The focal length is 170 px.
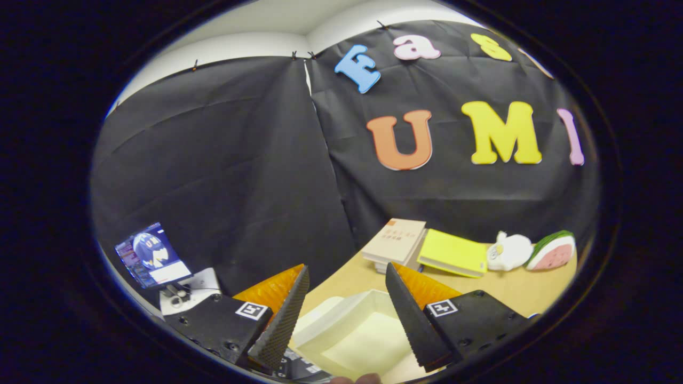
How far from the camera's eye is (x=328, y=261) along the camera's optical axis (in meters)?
0.935

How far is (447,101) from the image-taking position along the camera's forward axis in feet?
1.637

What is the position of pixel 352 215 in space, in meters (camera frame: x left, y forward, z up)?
(-0.035, 1.008, -0.134)

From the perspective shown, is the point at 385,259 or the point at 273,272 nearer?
the point at 385,259

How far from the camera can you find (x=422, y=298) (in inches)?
3.10

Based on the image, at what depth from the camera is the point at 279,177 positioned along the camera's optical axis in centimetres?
74.3

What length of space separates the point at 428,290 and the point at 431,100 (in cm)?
76.4

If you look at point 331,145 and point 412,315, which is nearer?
point 412,315

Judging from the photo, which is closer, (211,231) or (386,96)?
(211,231)

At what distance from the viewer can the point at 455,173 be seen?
59.8 centimetres

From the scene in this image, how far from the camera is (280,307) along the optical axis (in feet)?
0.242

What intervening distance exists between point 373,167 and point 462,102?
0.565 meters

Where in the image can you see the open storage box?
(356, 330)

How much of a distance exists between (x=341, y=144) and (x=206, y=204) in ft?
2.457

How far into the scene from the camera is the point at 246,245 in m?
0.639

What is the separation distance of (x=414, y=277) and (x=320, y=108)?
38.91 inches

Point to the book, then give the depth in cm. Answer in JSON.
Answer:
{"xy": [394, 241], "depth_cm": 55.9}

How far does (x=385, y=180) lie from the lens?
2.678 feet

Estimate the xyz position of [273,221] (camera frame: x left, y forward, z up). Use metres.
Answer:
(0.332, 0.727, -0.132)
